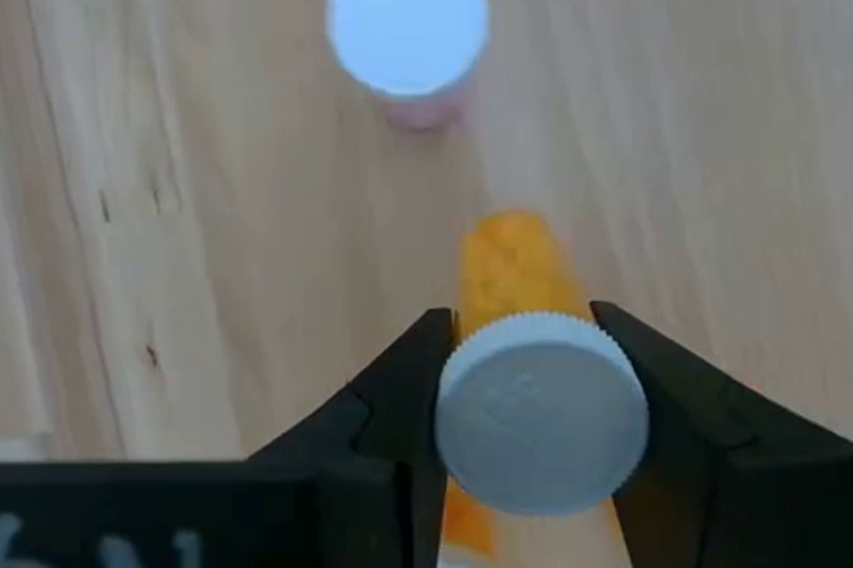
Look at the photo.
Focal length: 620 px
gripper opening for the white cap near (542, 418): 1.0 in
the white cap near (542, 418) depth value: 2.8 in
